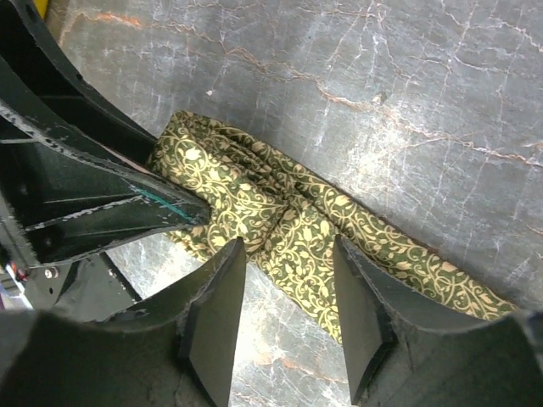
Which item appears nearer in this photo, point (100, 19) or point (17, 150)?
point (17, 150)

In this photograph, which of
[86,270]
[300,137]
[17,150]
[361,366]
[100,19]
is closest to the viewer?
[361,366]

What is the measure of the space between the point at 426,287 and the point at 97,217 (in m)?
0.16

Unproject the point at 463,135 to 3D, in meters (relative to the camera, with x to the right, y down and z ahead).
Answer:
(0.084, -0.030, 0.154)

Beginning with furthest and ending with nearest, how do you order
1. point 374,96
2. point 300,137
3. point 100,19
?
point 100,19 → point 300,137 → point 374,96

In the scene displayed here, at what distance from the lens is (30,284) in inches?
14.22

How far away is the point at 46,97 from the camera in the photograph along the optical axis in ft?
0.56

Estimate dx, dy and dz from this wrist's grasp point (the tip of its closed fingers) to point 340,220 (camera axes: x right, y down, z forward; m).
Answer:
(0.028, -0.008, 0.035)

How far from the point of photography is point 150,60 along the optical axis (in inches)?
10.02

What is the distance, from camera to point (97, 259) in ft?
1.01

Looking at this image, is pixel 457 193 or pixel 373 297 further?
pixel 457 193

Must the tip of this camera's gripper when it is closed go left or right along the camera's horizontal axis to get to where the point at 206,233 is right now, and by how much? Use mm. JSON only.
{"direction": "left", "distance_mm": 41}

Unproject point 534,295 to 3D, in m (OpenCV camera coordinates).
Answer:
(0.109, 0.038, 0.145)

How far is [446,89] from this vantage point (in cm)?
15.6

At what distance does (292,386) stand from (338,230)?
10.2 centimetres

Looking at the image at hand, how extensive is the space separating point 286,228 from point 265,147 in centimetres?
4.7

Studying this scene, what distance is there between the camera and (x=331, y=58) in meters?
0.18

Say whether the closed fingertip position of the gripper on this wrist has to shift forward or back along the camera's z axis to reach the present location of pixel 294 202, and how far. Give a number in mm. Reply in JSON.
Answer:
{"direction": "forward", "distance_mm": 43}

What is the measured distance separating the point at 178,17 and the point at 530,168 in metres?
0.22

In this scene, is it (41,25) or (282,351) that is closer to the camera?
(41,25)

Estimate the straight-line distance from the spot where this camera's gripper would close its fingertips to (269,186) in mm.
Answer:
48

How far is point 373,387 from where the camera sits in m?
0.07

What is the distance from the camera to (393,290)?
8.9 centimetres

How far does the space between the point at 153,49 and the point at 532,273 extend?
25.4 cm

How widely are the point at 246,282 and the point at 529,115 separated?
0.555 feet

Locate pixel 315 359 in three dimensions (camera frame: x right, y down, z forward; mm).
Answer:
(25, 88, 205)

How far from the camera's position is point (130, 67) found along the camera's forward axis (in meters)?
0.27
